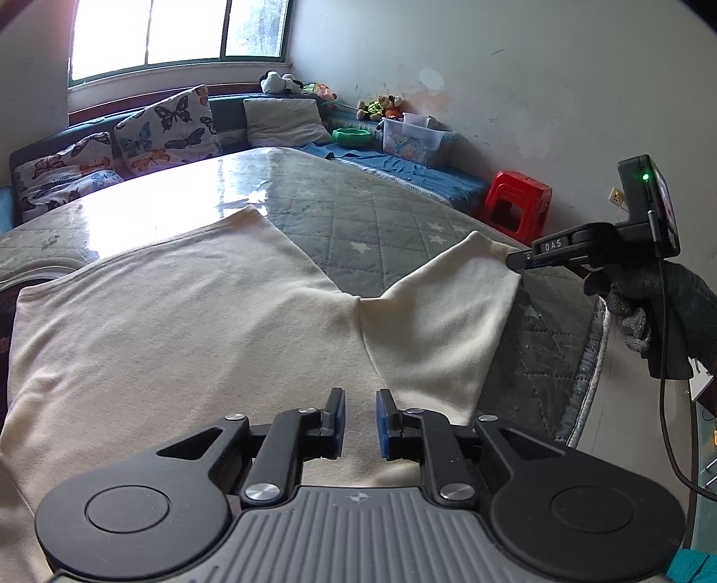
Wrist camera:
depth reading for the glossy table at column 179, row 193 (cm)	40.8
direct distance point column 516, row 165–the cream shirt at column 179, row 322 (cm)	204.9
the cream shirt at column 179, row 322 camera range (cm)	21.2
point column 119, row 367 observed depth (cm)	17.3
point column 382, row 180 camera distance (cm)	53.2
